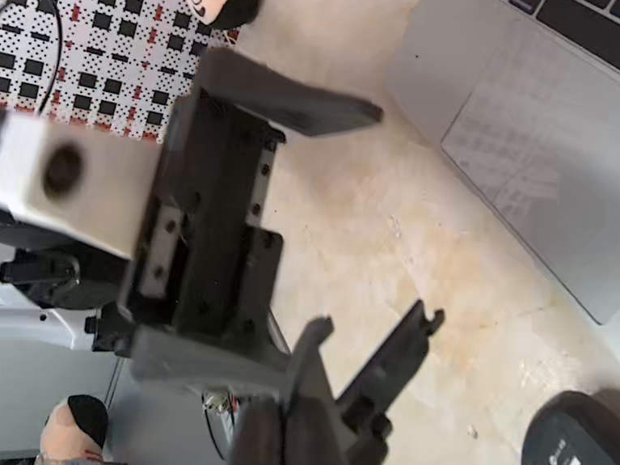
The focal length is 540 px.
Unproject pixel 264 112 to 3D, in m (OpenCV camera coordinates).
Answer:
(-0.021, -0.052, 0.238)

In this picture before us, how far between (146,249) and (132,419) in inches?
26.48

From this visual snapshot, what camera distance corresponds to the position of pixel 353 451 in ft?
0.39

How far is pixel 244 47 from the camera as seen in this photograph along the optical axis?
0.66m

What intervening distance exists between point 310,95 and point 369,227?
206 mm

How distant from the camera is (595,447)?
0.23 metres

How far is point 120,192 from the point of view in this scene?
224 mm

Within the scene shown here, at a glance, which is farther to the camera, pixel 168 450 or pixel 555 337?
pixel 168 450

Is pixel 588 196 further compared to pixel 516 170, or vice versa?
pixel 516 170

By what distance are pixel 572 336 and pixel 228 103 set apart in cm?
19.0

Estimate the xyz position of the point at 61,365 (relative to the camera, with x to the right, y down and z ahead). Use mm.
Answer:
(-452, 215, 1001)

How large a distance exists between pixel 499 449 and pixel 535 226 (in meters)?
0.11

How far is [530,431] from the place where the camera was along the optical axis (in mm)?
264

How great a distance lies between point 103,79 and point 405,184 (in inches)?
19.53

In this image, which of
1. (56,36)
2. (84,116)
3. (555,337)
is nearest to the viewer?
(555,337)

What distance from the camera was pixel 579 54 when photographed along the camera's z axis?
267 mm

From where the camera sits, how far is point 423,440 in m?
0.35

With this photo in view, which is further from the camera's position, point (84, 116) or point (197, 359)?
point (84, 116)

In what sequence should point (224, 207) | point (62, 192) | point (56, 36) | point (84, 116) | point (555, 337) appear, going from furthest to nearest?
1. point (84, 116)
2. point (56, 36)
3. point (555, 337)
4. point (224, 207)
5. point (62, 192)

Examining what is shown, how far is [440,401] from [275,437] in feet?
0.93

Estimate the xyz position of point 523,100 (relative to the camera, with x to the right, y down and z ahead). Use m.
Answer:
(0.115, -0.068, 0.295)

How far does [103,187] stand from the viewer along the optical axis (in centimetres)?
21.4

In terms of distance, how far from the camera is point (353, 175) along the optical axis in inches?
16.93
